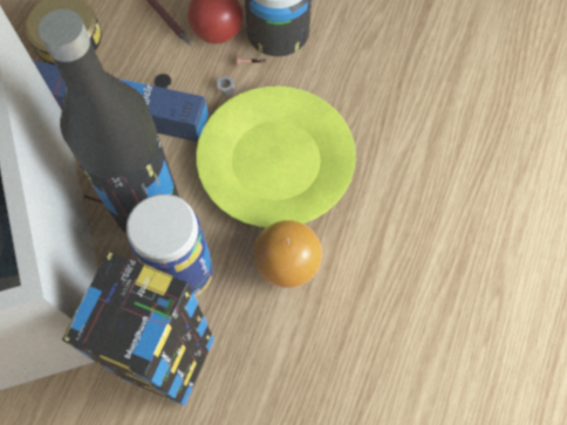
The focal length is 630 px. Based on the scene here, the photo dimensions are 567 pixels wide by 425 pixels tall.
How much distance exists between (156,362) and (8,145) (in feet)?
0.666

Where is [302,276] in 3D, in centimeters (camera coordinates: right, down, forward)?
(1.9, 6.4, 62.9)

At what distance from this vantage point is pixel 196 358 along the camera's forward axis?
592 millimetres

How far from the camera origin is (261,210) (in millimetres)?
695

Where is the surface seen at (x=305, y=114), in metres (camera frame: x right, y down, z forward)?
(0.025, -0.113, 0.744)

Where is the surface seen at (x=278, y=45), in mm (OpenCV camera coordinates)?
(-7, -196, 760)

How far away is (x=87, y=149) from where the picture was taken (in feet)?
1.693

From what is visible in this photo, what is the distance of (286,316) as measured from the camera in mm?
659

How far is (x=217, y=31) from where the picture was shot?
75.2 centimetres

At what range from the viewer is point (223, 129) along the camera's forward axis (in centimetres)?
73.3

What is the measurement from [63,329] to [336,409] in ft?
0.909

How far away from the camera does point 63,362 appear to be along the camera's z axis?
0.605m

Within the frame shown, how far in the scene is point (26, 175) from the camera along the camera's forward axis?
495 millimetres

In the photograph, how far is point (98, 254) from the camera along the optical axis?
0.685 metres
